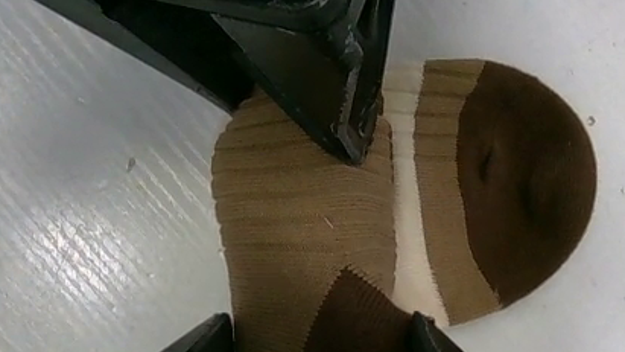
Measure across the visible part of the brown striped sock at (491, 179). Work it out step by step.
Physical span ≈ 7.1 cm
Edges: (486, 62), (498, 307)
Apparent span = sqrt((498 - 486)^2 + (307 - 62)^2) = 245 px
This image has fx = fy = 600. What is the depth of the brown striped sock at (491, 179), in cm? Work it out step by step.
Distance = focal length * physical span / apparent span = 600 * 7.1 / 245 = 17.4 cm
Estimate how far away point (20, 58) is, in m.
0.168
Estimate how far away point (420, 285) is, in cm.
17.8
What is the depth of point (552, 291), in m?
0.192
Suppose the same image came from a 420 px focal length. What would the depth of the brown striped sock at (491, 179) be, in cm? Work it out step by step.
Distance = focal length * physical span / apparent span = 420 * 7.1 / 245 = 12.2 cm
